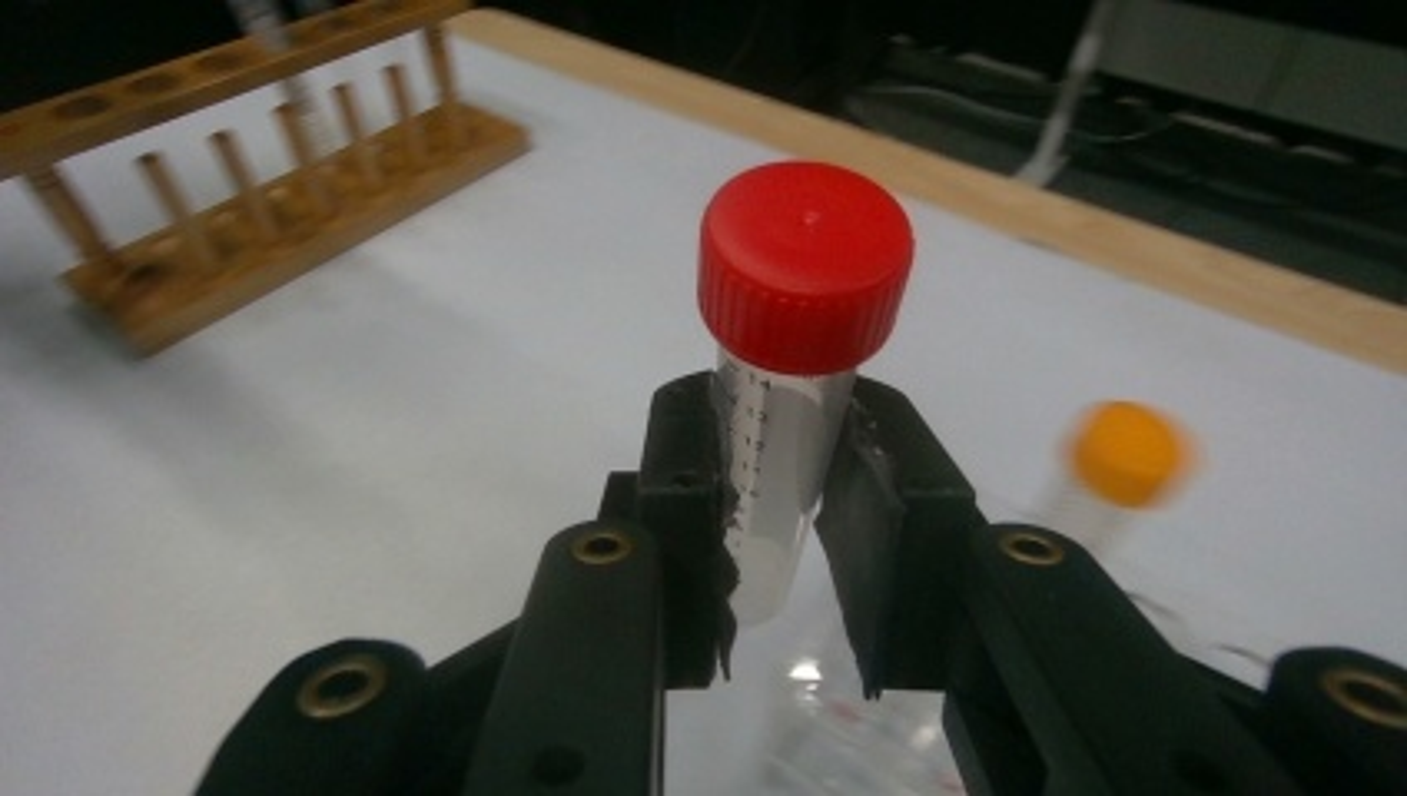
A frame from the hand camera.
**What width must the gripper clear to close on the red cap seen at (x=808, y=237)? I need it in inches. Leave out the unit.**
0.7

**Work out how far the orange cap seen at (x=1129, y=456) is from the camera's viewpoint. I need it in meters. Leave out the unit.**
0.139

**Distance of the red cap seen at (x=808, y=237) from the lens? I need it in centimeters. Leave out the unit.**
6.4

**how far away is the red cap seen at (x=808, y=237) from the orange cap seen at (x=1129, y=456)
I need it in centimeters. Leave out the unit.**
10.9

